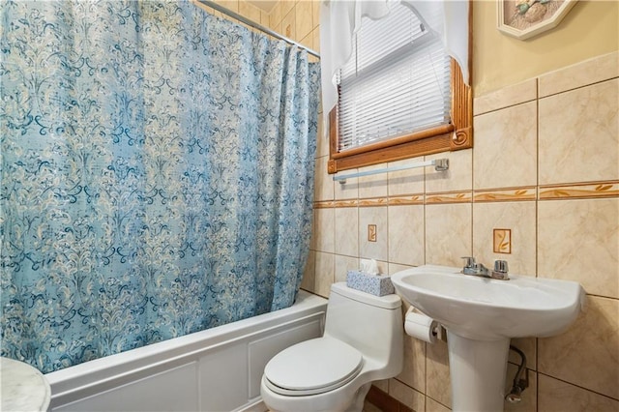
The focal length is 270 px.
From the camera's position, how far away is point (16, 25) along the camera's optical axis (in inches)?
37.7

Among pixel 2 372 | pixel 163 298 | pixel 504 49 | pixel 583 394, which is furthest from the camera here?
pixel 163 298

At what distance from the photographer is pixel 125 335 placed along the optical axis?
1.17 meters

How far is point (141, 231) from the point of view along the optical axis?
1208 millimetres

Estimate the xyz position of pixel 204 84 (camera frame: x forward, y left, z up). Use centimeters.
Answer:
(138, 54, 62)

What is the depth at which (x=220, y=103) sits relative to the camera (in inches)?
57.1

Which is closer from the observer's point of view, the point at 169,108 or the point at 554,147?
the point at 554,147

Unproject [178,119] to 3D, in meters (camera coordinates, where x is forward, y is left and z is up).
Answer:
(1.29, 0.63, 0.41)

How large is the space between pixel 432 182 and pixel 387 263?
1.55 feet

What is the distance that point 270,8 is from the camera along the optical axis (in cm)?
242

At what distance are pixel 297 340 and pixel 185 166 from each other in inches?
45.0

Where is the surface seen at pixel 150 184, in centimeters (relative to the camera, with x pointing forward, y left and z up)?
(123, 72, 10)

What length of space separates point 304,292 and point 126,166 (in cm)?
135

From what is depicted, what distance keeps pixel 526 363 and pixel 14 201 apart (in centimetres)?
190

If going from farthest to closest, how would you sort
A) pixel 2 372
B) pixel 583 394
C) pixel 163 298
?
pixel 163 298 > pixel 583 394 > pixel 2 372

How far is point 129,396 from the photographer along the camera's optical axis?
106 centimetres

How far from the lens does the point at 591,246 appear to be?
831 mm

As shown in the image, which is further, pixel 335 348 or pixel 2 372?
pixel 335 348

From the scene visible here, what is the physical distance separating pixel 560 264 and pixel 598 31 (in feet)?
2.37

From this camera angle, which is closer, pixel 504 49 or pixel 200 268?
pixel 504 49

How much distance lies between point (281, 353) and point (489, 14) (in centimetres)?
164

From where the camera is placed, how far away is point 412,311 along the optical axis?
1154 mm

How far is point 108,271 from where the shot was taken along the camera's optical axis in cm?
113
